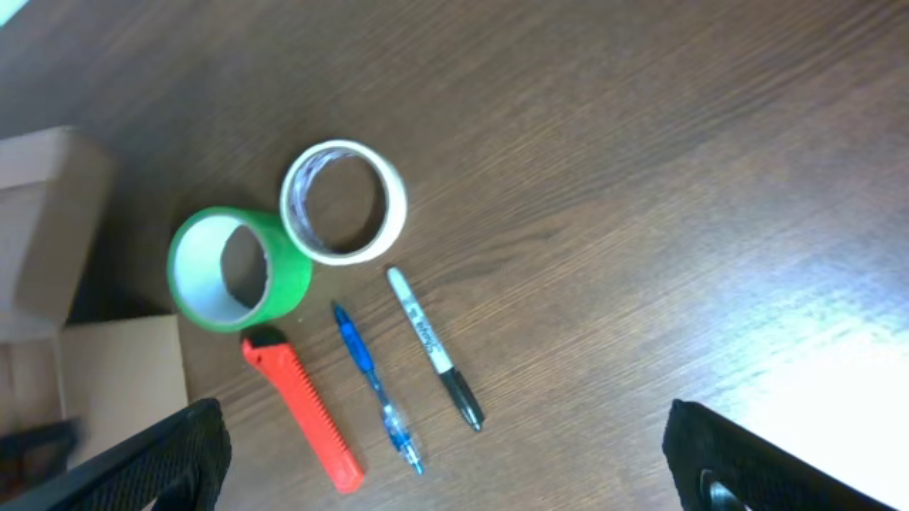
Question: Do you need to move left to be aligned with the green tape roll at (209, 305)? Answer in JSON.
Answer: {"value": true}

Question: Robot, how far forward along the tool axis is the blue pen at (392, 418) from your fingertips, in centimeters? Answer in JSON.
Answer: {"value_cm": 19.8}

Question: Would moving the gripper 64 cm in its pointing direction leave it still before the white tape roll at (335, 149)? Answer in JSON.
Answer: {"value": false}

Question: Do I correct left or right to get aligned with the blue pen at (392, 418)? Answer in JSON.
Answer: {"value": "left"}

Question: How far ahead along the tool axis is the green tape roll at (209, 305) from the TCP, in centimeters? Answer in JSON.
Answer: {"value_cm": 22.8}

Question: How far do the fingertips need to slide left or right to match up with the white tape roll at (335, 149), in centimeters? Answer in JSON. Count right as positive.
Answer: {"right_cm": -8.6}

